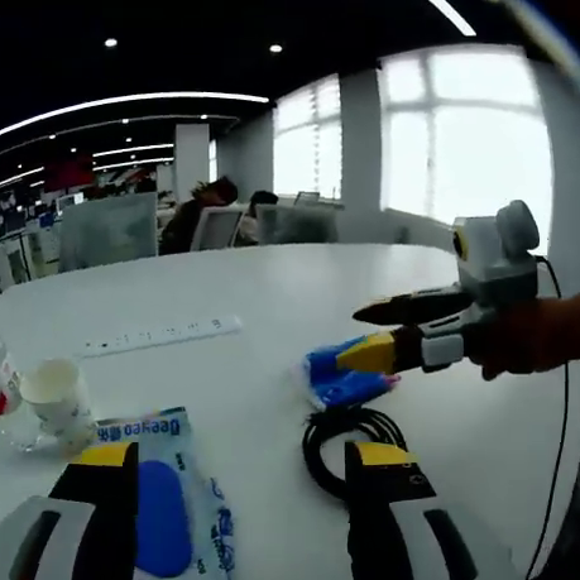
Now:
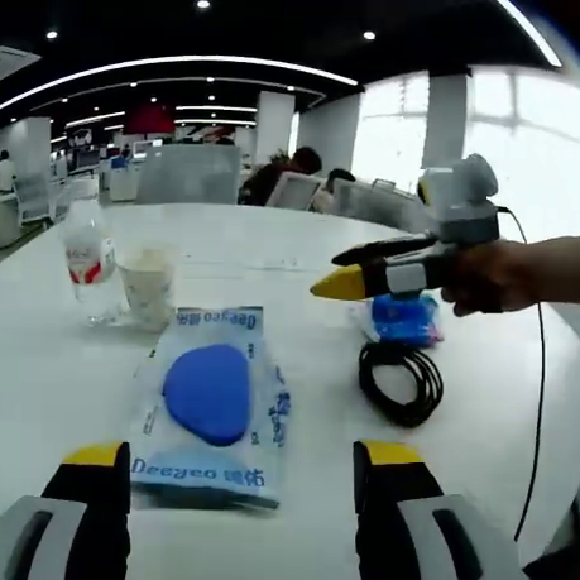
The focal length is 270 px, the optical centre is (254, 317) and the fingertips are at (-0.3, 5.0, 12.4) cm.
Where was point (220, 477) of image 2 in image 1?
out of view
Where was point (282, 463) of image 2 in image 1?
out of view
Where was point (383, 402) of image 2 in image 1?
[336, 487]
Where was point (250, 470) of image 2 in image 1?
out of view
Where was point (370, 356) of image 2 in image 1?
[318, 432]
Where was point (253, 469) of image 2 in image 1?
out of view
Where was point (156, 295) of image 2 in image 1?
[67, 420]
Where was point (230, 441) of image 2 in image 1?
[178, 572]
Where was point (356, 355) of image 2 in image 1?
[301, 433]
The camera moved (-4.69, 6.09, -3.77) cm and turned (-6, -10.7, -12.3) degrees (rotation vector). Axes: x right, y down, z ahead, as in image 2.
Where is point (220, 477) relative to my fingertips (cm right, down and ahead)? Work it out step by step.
In image 1: out of view, so can't triangulate
Estimated depth ≈ 15.4 cm
Right of the camera ≈ -2.2 cm
Down from the camera ≈ 10.5 cm
Offset = (right, down, depth) - fingertips = (-2.2, 10.5, 15.4) - (-0.3, 5.0, 12.4) = (-1.9, 5.5, 3.0) cm
Between the fingers? no
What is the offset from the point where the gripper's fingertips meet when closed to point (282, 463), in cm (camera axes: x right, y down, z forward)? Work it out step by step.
In image 1: out of view, so can't triangulate
Estimated depth ≈ 18.0 cm
Right of the camera ≈ 2.1 cm
Down from the camera ≈ 10.9 cm
Offset = (right, down, depth) - fingertips = (2.1, 10.9, 18.0) - (-0.3, 5.0, 12.4) = (2.4, 5.9, 5.6) cm
Between the fingers? no
